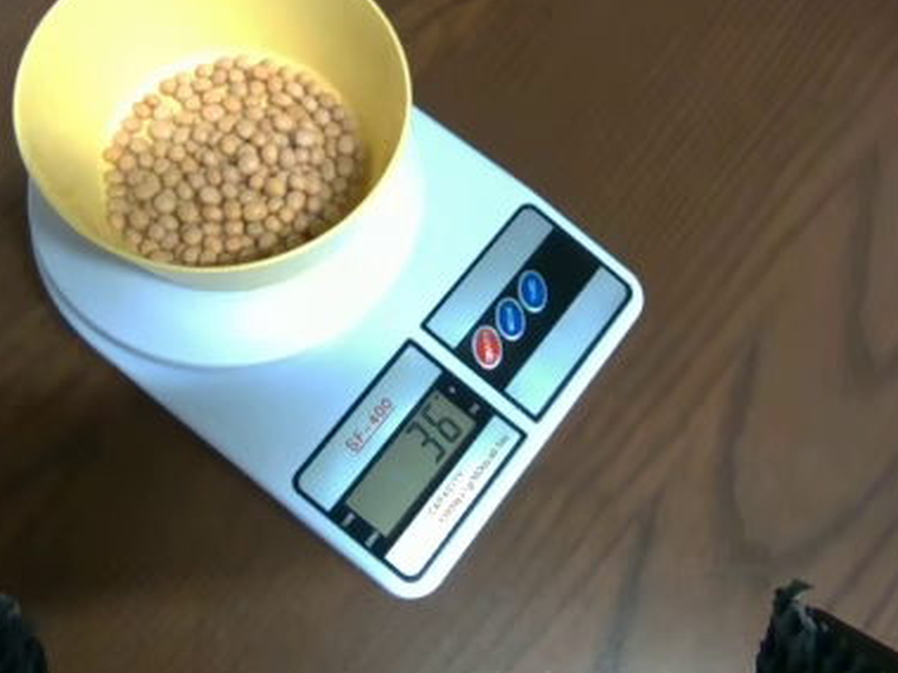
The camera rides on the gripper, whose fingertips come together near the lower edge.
### Where is the pale-yellow bowl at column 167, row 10 relative to my fingertips, in my own frame? Report lengths in cm. Leave out the unit. Positive means right and up and forward.
-8.2, +7.0, +22.0

### Please tell me the depth of the scale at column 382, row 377 as seen from the camera. Report lengths in cm. Leave out the unit.
27.5

### Need the left-right offset of the scale wrt the fingertips. Report lengths in cm. Leave out the unit. Positive means right.
-0.8

### Compute the distance between the fingertips and the display. Report lengths in cm. Leave out the unit.
18.0

